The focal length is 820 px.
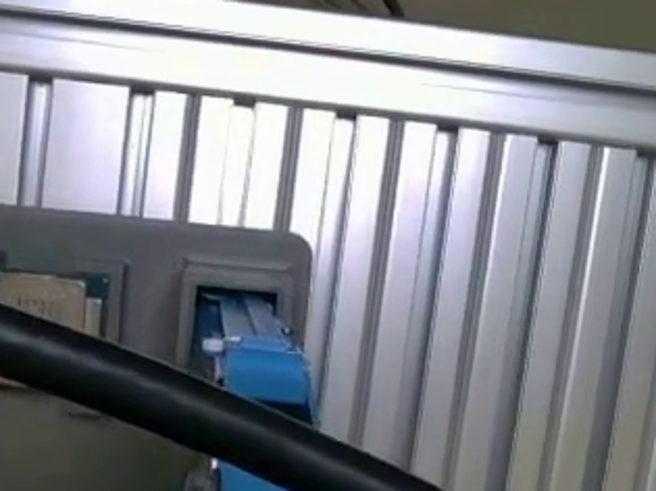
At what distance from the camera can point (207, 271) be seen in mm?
276

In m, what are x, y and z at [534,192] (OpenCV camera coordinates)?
(0.081, -0.021, 0.337)

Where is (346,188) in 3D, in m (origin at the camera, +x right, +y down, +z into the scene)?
(0.007, -0.022, 0.325)

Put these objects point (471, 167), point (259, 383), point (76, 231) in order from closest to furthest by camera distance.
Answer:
point (259, 383) → point (76, 231) → point (471, 167)

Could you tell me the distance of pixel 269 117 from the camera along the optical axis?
1.049 ft

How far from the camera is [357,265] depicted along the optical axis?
0.326 metres

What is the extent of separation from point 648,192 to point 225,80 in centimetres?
17.4

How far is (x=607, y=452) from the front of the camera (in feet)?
1.125

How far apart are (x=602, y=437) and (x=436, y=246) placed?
0.105 meters

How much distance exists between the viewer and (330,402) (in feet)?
1.071

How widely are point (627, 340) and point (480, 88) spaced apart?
0.117 meters

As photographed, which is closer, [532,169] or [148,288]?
[148,288]

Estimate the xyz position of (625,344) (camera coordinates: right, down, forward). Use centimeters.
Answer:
(11.9, 4.0, 34.2)

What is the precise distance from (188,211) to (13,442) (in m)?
0.113

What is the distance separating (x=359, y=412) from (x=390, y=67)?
13.7 cm

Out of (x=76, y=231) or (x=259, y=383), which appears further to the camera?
(x=76, y=231)

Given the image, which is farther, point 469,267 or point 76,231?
point 469,267

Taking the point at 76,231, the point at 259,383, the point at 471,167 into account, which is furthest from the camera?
the point at 471,167

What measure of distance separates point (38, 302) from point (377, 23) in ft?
0.546

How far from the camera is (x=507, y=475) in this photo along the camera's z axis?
0.338 metres

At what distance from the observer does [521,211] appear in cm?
33.4

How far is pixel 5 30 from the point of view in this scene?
30.5 cm

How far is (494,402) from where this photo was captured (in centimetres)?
33.6
